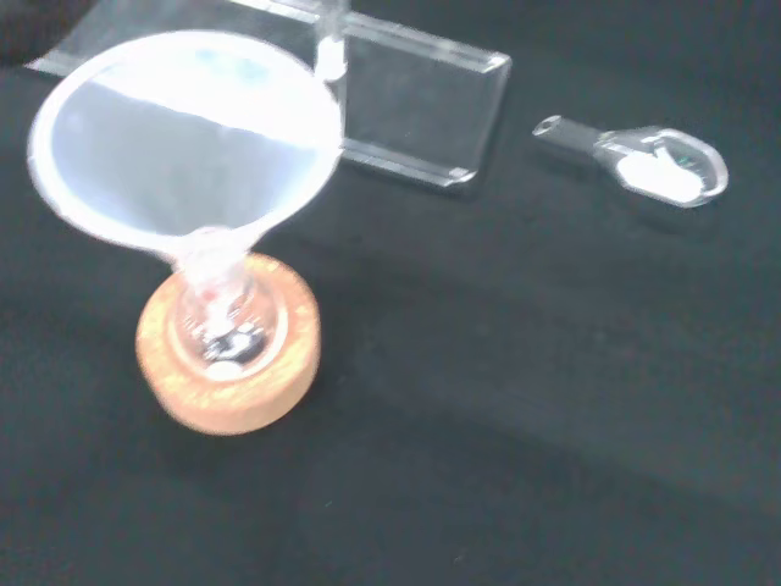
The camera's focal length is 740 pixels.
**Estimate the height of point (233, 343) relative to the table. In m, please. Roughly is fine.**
around 0.04 m

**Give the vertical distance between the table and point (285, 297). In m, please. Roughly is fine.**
around 0.03 m

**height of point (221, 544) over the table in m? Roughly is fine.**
around 0.00 m

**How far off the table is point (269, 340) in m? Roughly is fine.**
around 0.03 m

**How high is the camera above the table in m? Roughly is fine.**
around 0.34 m

